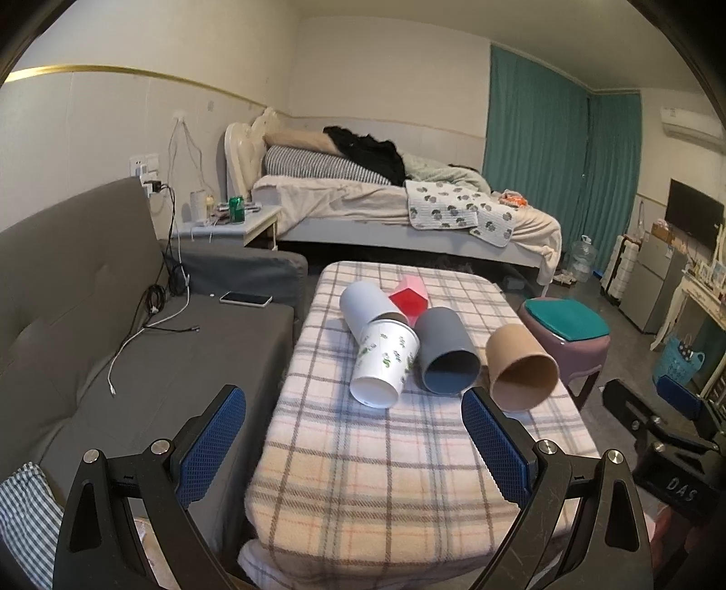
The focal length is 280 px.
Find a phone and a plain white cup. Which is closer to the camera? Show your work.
Phone: pixel (244, 298), depth ≈ 83.3 cm
Plain white cup: pixel (368, 306), depth ≈ 35.1 cm
Compare the depths: 35.1 < 83.3
Closer to the camera: plain white cup
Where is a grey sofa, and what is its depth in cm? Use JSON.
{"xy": [114, 340], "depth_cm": 55.1}
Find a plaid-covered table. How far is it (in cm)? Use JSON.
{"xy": [385, 477], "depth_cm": 21.9}
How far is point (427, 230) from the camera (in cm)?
146.3
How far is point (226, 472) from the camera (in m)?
0.38
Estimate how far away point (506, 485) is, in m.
0.06
